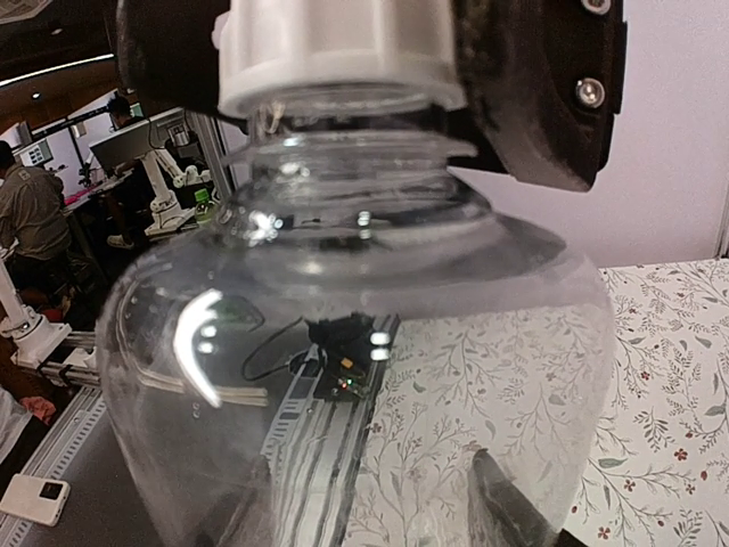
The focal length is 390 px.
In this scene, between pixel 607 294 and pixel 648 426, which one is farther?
pixel 607 294

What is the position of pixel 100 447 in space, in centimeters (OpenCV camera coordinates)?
(-42.5, 28.1, 47.8)

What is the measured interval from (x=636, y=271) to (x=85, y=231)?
11.968ft

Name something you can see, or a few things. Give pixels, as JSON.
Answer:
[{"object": "clear unlabelled bottle", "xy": [343, 343]}, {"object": "white cap", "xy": [332, 51]}]

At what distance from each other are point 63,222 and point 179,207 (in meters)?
1.642

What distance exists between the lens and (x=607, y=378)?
0.422 m

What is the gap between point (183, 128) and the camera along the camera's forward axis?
83.7 cm

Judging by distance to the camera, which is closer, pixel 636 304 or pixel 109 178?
pixel 636 304

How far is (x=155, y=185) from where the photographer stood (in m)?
1.161

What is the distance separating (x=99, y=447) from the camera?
478mm

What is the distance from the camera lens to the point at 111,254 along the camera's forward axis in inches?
124.51

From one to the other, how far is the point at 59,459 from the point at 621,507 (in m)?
0.796

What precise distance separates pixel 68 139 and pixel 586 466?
3.951m

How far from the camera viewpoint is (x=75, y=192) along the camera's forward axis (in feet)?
9.013

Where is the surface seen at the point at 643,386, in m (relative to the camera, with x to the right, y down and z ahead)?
(0.357, 0.149, 0.399)

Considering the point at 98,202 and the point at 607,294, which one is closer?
the point at 607,294

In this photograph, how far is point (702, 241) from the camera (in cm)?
60.0

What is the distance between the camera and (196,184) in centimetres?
114.3
